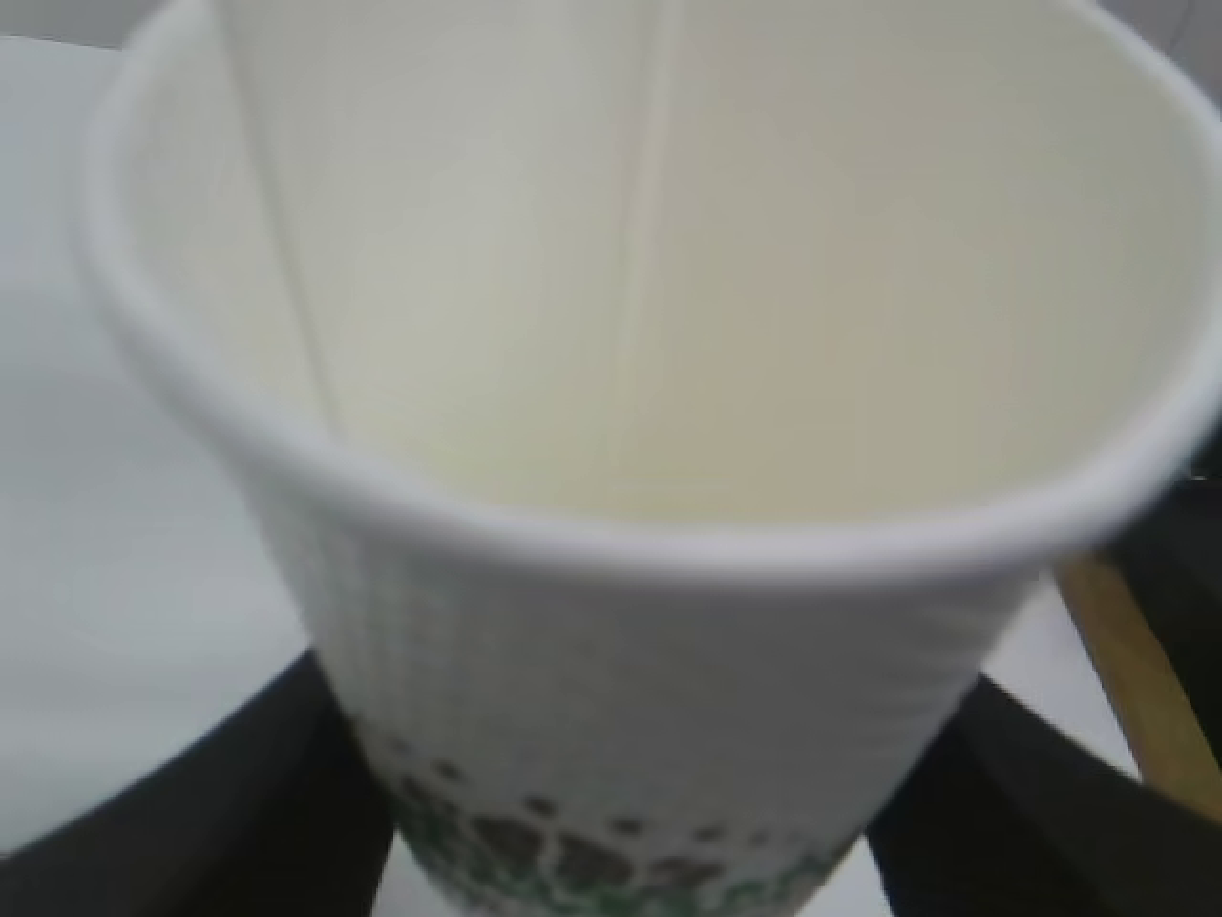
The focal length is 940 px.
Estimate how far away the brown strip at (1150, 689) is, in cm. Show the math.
Physical size ≈ 2.0 cm
Edge pixels: (1113, 706), (1177, 677)
Size in the image = √((1177 − 1113)² + (706 − 677)²) = 70 px
Distance = focal length × physical size ÷ size in the image = 940 × 2.0 ÷ 70 = 26.9 cm
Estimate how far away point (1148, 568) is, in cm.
28.2
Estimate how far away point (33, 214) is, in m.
0.383
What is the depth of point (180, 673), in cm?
23.2
